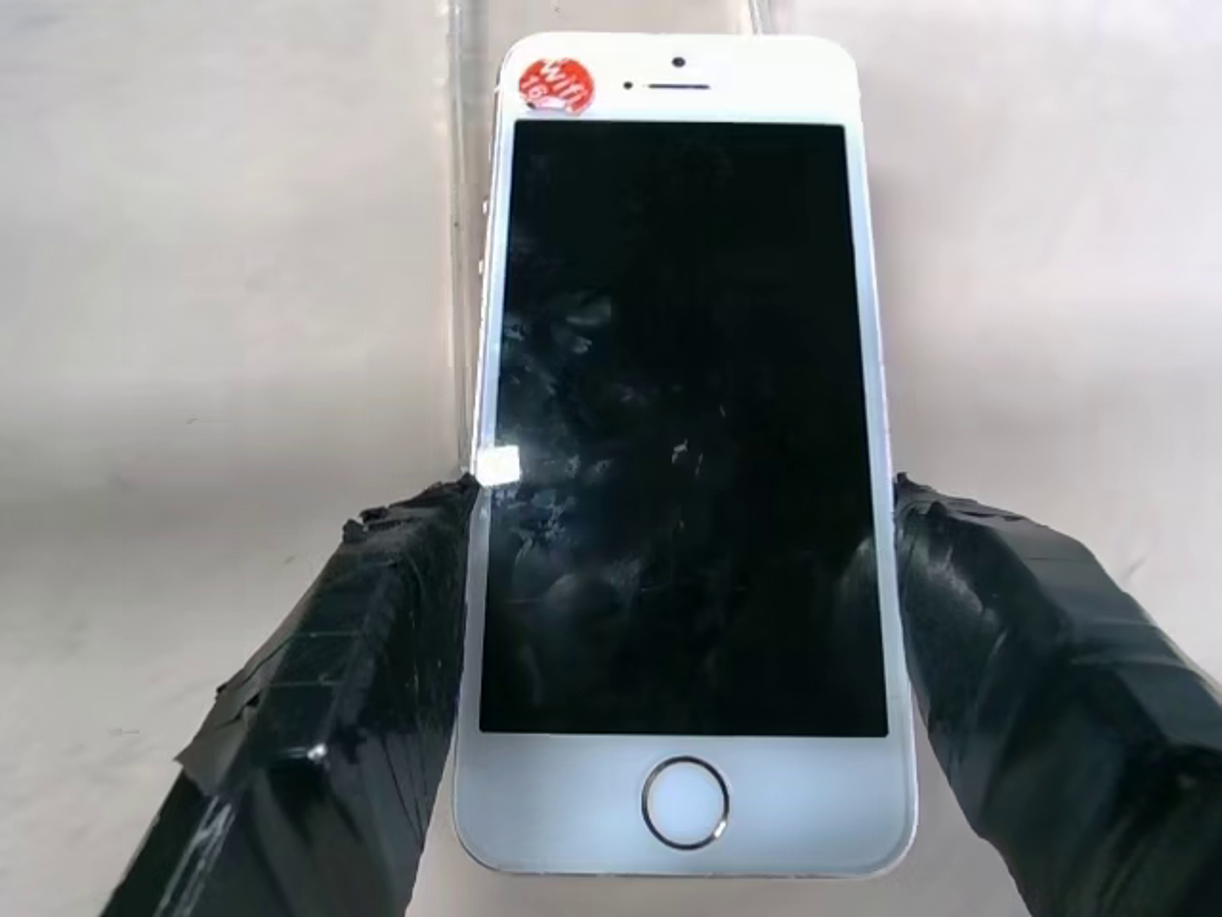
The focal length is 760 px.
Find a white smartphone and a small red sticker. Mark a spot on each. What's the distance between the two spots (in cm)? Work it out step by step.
White smartphone: at (684, 682), depth ≈ 9.3 cm
Small red sticker: at (558, 85), depth ≈ 11.7 cm
Gap across the image ≈ 8.8 cm
Depth gap = 11.7 - 9.3 = 2.4 cm
Distance = sqrt(gap across the image^2 + depth gap^2) = sqrt(8.8^2 + 2.4^2) = 9.1 cm
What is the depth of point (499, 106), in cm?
11.7
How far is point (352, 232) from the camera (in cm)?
12.9
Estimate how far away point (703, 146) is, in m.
0.114
